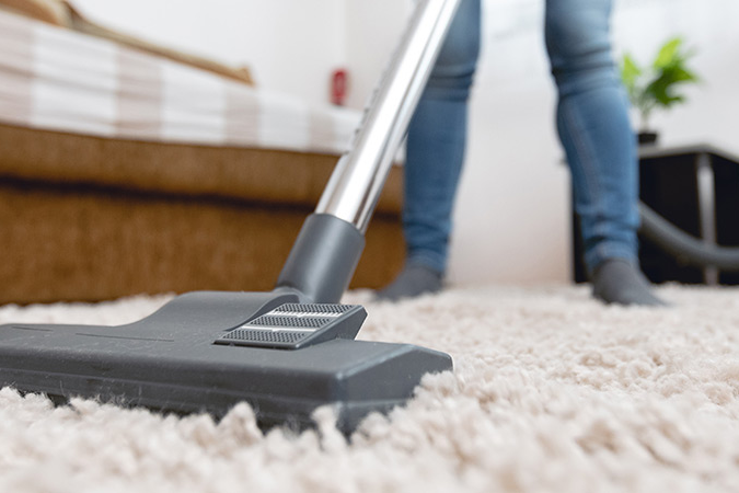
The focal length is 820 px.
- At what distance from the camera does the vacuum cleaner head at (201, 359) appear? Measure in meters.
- About 0.47 metres
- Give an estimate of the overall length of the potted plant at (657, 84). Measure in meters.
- About 0.22 metres
